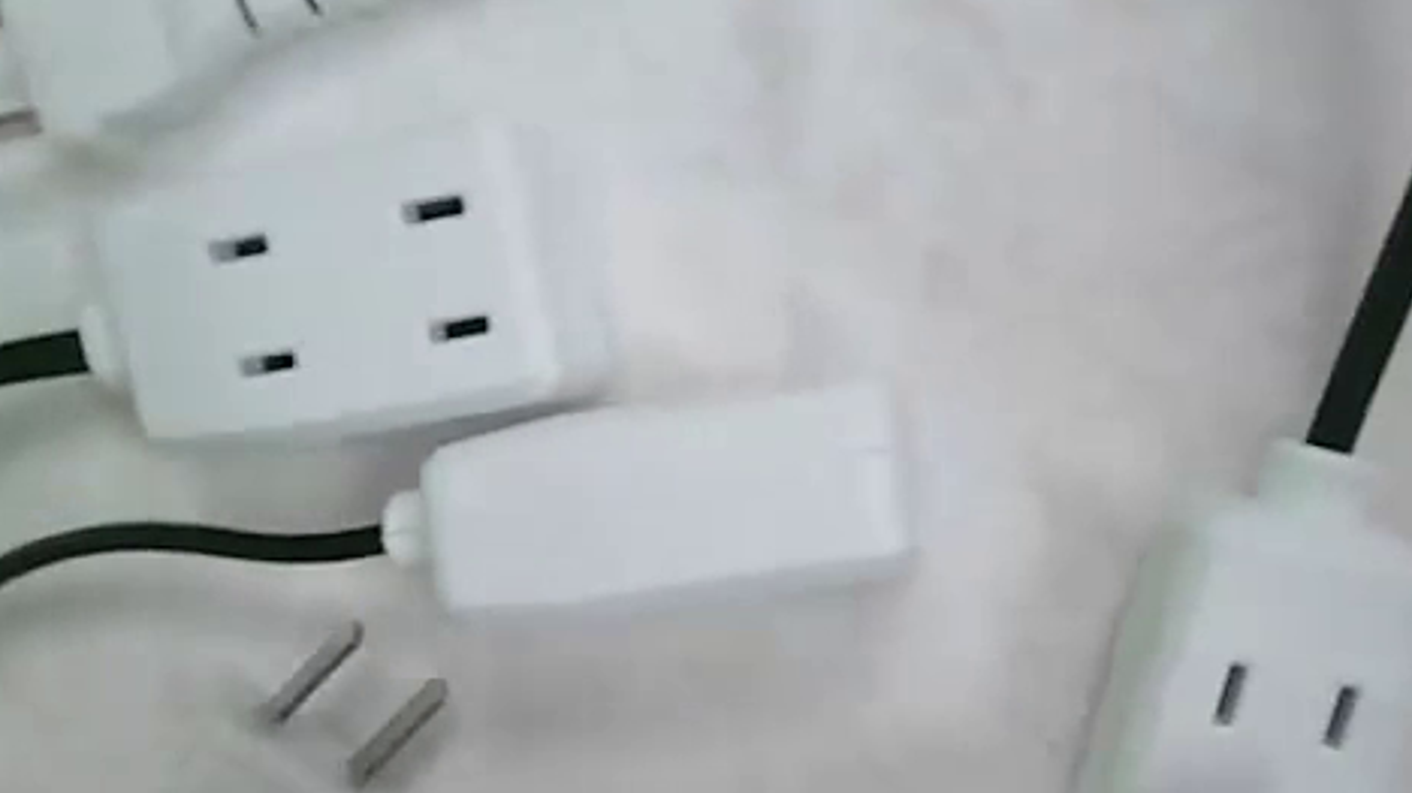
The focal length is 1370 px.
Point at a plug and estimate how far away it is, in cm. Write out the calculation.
Position in the image: (1277, 643)
Endpoints: (1113, 649), (1400, 752)
Span in the image = √((1400 − 1113)² + (752 − 649)²) = 305 px
True span ≈ 3.3 cm
Depth = focal length × true span ÷ span in the image = 1370 × 3.3 ÷ 305 = 14.8 cm
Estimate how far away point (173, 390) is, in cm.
13.7
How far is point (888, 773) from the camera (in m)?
0.156
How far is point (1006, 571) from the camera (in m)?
0.147
